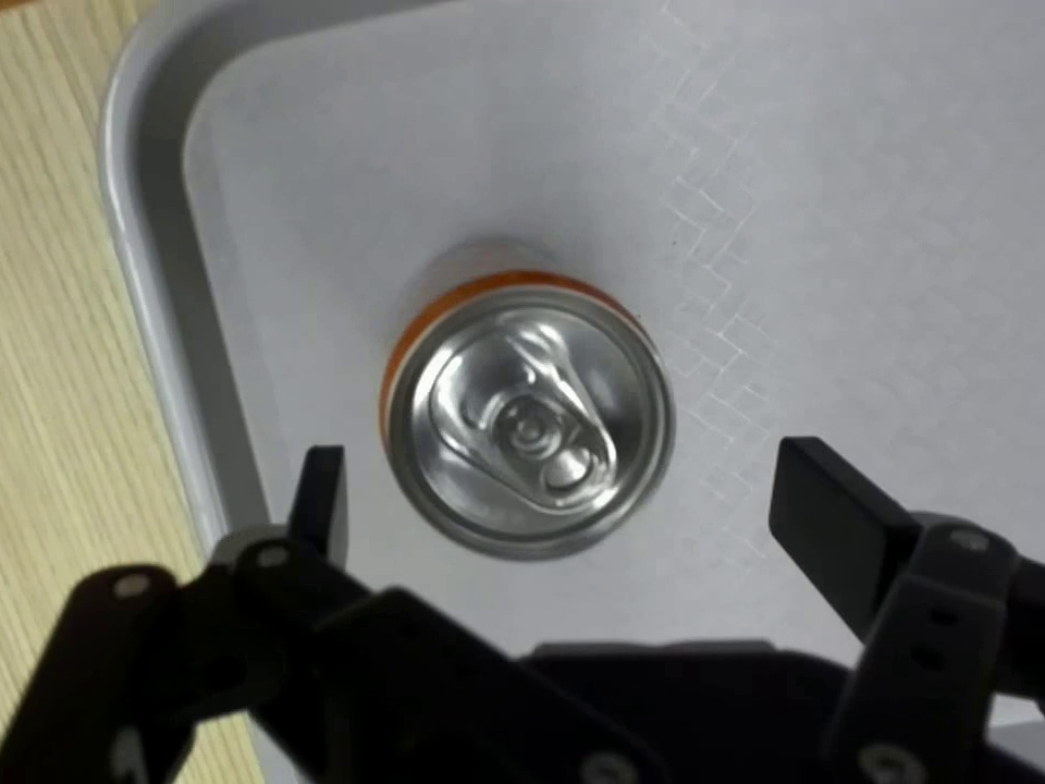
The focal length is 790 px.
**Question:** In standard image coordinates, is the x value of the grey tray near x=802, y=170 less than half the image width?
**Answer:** no

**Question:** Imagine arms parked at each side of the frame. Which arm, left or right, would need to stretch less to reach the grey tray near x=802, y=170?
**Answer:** right

